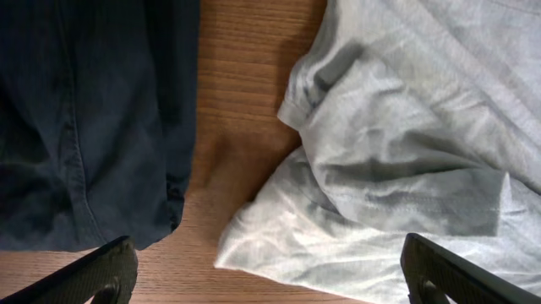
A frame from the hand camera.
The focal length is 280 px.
> What's the camera's distance to the cloth at <410, 108>, in centimeters? Round it. Don't use digits.
Seventeen centimetres
> From the wrist camera's point of view, how high or low is the cloth at <410, 108> relative to the gripper's aim, in centimeters? Round it. Don't use digits.
Two centimetres up
> How far across, left or right, is the cloth at <410, 108> from the jaws, in centimeters? Round it. Don't use digits.
Nine centimetres to the right
